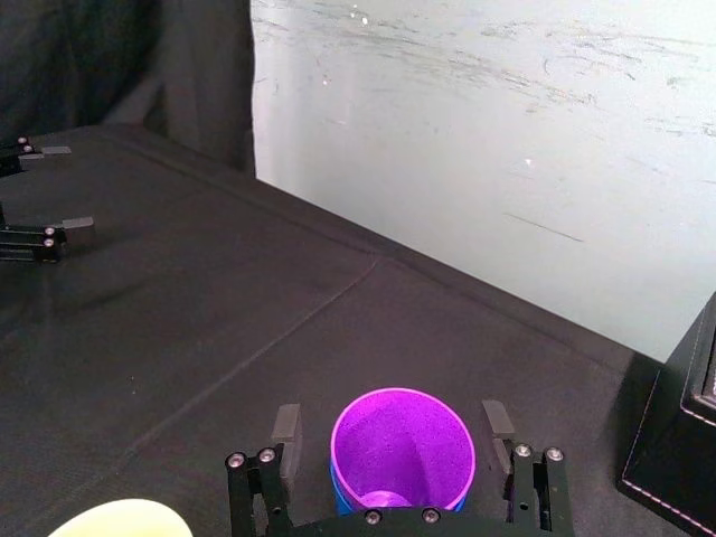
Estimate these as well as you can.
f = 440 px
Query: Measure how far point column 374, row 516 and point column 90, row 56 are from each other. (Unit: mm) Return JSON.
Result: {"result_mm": 809}
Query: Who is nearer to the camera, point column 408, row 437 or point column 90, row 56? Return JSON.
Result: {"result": "point column 408, row 437"}
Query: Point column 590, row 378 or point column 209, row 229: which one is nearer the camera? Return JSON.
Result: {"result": "point column 590, row 378"}
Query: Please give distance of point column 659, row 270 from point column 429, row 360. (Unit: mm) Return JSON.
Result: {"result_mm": 408}
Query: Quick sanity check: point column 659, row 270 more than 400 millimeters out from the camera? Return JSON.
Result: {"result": true}
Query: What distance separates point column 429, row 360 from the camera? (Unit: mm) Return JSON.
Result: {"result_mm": 363}
